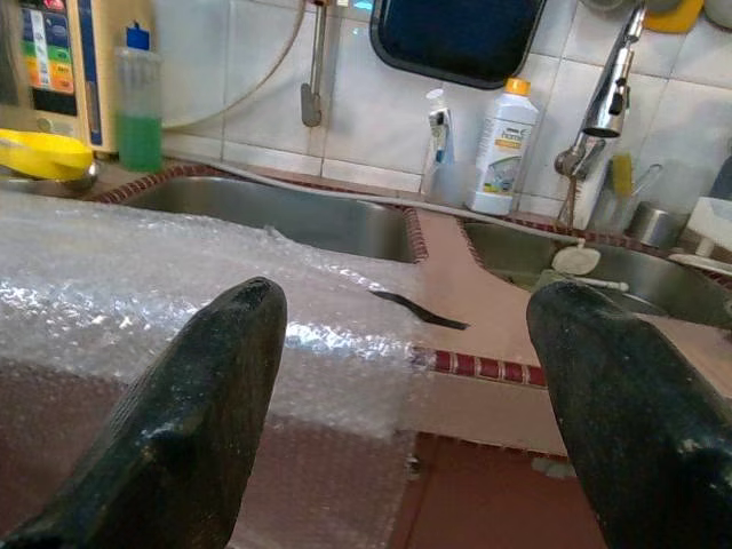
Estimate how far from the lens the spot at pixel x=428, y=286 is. Approx. 492 millimeters.
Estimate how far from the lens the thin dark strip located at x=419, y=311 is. Approx. 420 millimeters.
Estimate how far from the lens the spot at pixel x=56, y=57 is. Approx. 649 millimeters.
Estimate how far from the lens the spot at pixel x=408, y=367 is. Approx. 359 millimeters.
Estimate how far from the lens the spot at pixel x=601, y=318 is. Approx. 79 millimeters.
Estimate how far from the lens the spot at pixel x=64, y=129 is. Approx. 688 millimeters.
